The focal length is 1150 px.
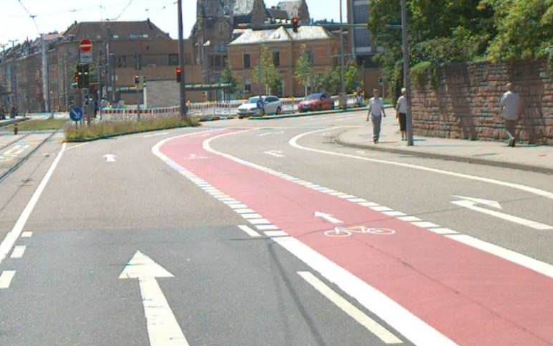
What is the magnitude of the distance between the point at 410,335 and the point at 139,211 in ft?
30.5

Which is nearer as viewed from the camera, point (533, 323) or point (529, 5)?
point (533, 323)

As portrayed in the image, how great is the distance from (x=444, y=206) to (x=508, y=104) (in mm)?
15732

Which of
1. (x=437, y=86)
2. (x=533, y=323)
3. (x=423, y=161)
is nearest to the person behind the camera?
(x=533, y=323)

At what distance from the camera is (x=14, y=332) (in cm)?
774

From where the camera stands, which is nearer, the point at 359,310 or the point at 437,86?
the point at 359,310

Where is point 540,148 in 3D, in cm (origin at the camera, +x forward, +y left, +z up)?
(2943, -661, 61)

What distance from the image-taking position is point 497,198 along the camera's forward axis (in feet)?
56.0

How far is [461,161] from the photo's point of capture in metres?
27.6

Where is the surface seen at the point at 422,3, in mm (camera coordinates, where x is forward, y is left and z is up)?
(58347, -7351, 8156)

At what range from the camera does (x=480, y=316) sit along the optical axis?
8265 mm

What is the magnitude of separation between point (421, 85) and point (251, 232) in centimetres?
2923

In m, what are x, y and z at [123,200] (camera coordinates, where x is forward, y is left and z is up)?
(18.43, 2.47, -0.42)

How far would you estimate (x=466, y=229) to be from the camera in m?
13.3

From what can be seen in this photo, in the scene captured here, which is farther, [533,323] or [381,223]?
[381,223]

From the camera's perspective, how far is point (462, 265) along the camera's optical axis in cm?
1055

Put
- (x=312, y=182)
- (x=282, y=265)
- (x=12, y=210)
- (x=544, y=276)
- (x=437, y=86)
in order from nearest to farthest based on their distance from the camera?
1. (x=544, y=276)
2. (x=282, y=265)
3. (x=12, y=210)
4. (x=312, y=182)
5. (x=437, y=86)

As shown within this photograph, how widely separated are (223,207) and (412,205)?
2.68 metres

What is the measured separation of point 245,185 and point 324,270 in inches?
438

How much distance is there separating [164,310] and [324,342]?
1.54 metres

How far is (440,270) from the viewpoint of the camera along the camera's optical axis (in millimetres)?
10278

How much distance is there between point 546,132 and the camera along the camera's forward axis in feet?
102

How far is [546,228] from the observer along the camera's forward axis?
13.2 m
